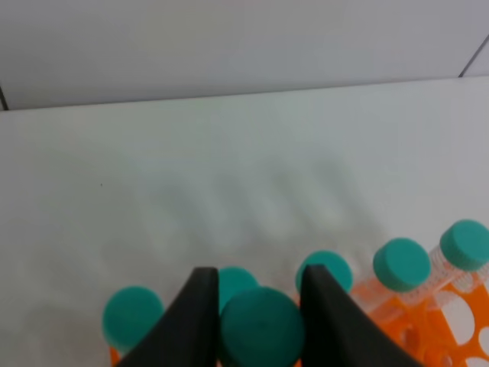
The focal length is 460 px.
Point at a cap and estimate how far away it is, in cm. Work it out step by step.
Location: (464, 244)
Endpoints: (464, 219), (464, 270)
Apparent size = 270 - 219 = 51 px
Real size ≈ 2.1 cm
Distance = focal length · real size / apparent size = 460 · 2.1 / 51 = 18.9 cm
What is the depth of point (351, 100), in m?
0.381
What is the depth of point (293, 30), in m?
0.324
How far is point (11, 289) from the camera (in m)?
0.251
